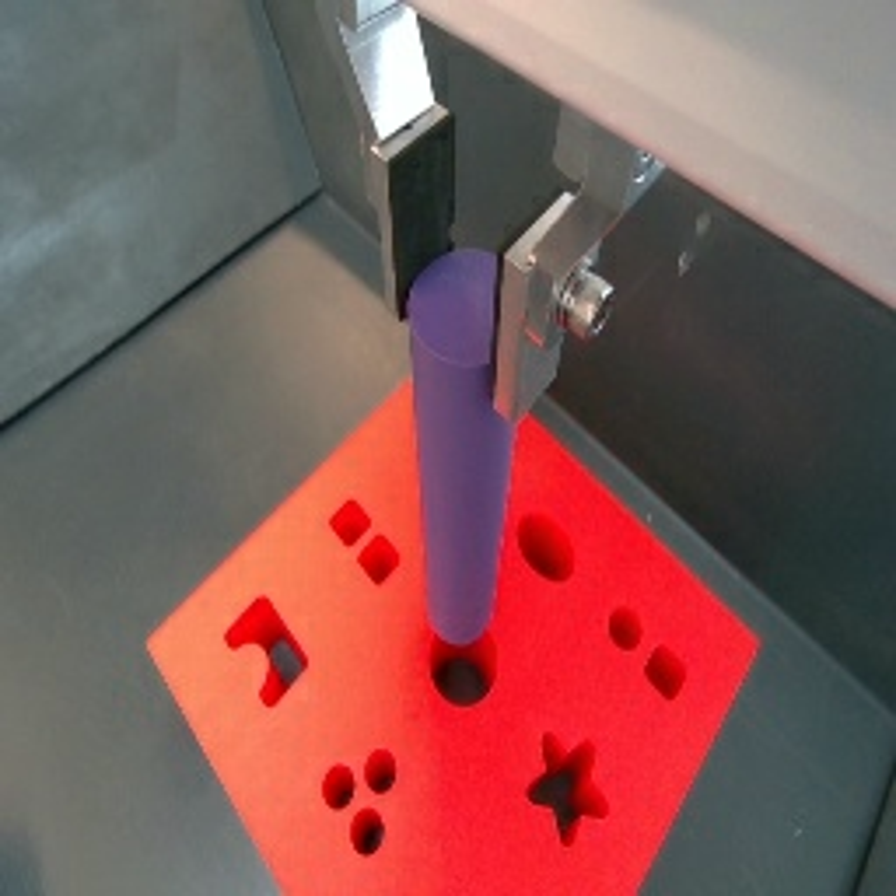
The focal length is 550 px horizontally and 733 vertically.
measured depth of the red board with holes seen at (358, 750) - 26.0 centimeters
